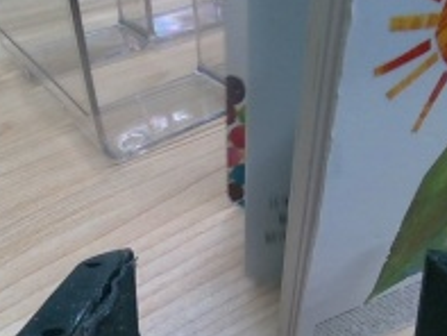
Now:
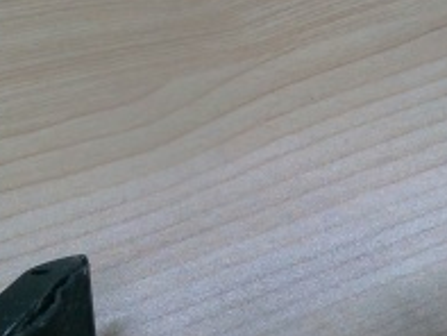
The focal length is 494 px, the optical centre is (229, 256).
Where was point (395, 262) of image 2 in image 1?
out of view
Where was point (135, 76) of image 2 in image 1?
out of view
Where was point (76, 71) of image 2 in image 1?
out of view
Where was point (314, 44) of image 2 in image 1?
[47, 241]
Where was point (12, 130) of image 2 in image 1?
out of view
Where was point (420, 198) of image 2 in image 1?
out of view
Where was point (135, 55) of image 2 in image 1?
out of view
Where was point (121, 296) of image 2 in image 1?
out of view
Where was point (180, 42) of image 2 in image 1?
out of view
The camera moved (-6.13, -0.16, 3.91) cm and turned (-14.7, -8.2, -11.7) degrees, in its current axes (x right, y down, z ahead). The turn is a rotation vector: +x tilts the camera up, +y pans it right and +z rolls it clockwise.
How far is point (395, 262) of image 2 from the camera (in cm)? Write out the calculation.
Match in image 1: out of view, so can't triangulate
Estimated depth ≈ 11.4 cm
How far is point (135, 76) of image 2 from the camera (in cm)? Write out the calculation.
Match in image 1: out of view, so can't triangulate
Estimated depth ≈ 14.3 cm
